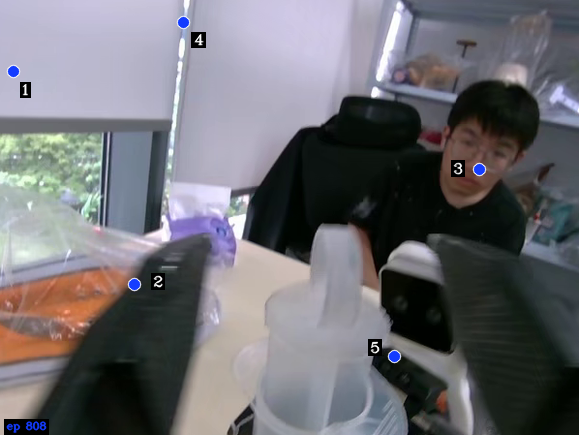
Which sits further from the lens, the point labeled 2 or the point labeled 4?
the point labeled 4
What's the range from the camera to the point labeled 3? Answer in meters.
around 0.851 metres
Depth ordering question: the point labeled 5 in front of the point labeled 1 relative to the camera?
yes
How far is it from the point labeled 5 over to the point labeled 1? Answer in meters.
around 0.710 metres
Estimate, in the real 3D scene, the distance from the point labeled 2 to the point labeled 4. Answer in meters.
around 0.917 metres
